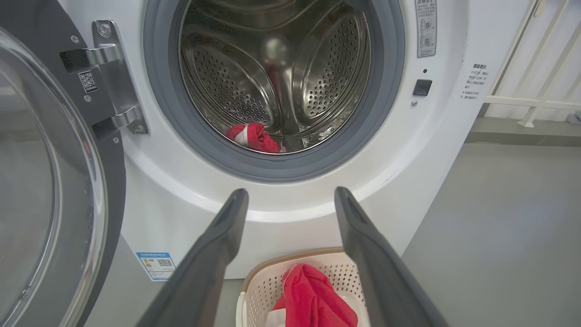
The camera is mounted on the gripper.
What distance is the steel hinge at column 113, row 81 from the camera at? [m] Number only. 0.261
How far is point column 171, row 194 away from the steel hinge at column 113, row 81? [m] Number only. 0.184
which is nearer, point column 146, row 262 or point column 164, row 68 point column 164, row 68
Can you tell how far point column 208, row 207 is from the camera? [m] Number only. 0.397
If you measured from the camera, would point column 171, row 194 or point column 523, row 169 be closer? point column 171, row 194
Where along the depth axis is point column 393, row 216, counting from the camera? [m] Number only. 0.440
For this image, is point column 152, row 194 less than 0.3 metres away from the camera? (Y/N) N
